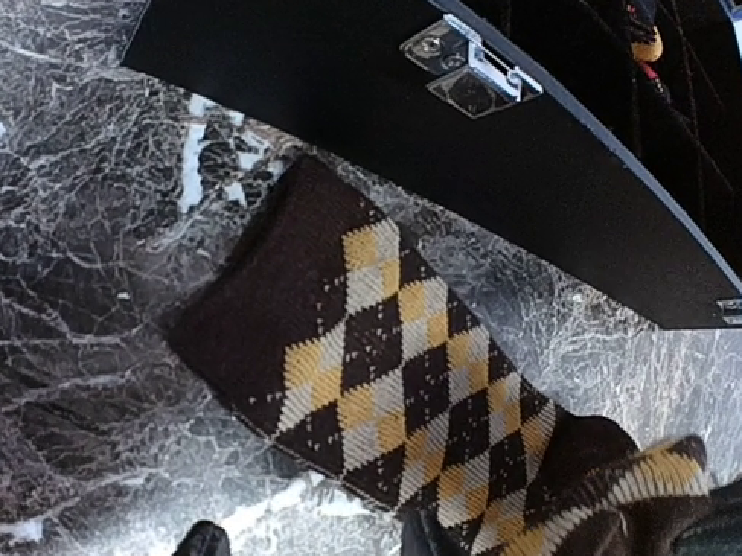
**To shift a digital zoom from framing the metal latch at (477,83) to framing the marble, which horizontal direction must the view pan in the image, right or left?**
left

**After rotating the frame by 180°, which direction from the metal latch, right or left, would you look to find the marble?**
right

**If y increases upward from the bottom of the image, is the y of the metal latch minus the y of the marble positive or negative?**
positive

